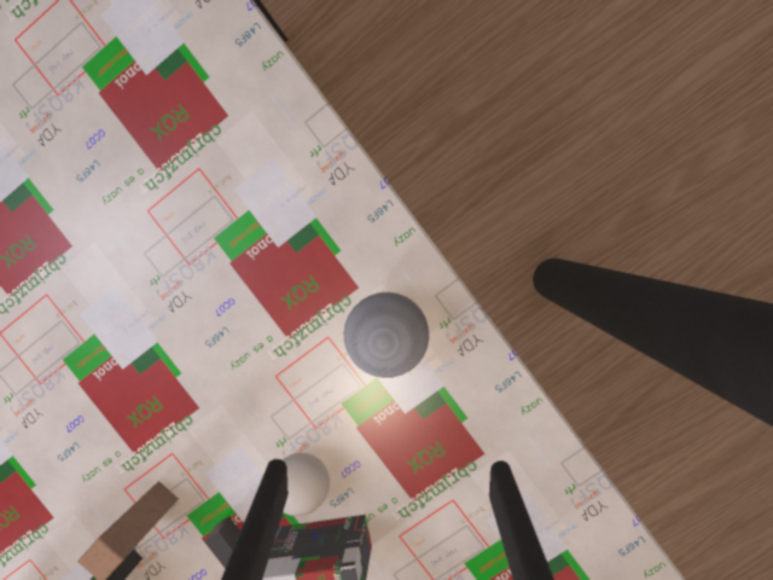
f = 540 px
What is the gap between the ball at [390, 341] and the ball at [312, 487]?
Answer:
3.0 inches
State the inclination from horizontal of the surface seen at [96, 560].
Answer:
0 deg
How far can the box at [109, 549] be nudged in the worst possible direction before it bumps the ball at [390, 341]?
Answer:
7.2 inches
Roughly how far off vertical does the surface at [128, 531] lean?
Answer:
0 deg
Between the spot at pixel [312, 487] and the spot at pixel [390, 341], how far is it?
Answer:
4.8 inches
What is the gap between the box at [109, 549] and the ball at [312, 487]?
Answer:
3.2 inches
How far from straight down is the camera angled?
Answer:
8 deg
